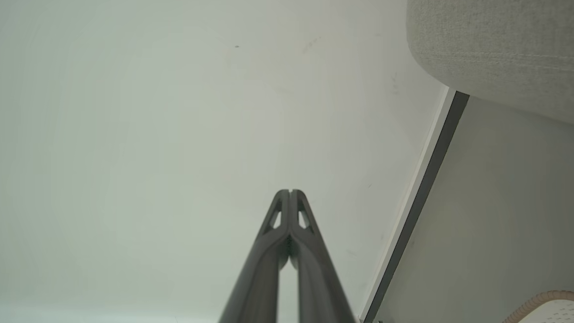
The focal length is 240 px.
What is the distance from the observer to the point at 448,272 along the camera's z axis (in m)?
0.617

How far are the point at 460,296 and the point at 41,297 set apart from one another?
148.0 cm

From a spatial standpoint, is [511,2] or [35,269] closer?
[511,2]

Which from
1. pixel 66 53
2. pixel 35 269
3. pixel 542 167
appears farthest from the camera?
pixel 35 269

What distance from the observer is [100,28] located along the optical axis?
534 millimetres

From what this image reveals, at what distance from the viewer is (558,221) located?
0.378 metres

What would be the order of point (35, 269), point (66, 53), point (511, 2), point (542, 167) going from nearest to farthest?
point (511, 2)
point (542, 167)
point (66, 53)
point (35, 269)

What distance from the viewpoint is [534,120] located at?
1.453 feet

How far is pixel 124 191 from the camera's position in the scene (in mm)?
701

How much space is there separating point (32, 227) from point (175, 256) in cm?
45.7

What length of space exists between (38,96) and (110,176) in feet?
0.817

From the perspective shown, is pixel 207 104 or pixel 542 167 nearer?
pixel 542 167

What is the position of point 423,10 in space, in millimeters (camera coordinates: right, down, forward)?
(158, -176, 281)

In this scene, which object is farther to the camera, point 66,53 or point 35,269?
point 35,269

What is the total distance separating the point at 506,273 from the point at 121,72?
3.156 ft

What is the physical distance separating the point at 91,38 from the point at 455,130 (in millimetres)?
920

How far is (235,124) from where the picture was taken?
63.2 cm

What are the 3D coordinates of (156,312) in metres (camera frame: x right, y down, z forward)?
(-0.541, 0.625, 0.938)

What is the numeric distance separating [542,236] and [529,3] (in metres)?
0.461

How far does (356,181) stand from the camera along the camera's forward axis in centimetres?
71.2

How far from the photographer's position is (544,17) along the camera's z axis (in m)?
0.149

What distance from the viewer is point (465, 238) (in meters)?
0.575

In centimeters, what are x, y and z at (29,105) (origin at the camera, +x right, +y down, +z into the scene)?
(-64.1, -14.1, 59.1)
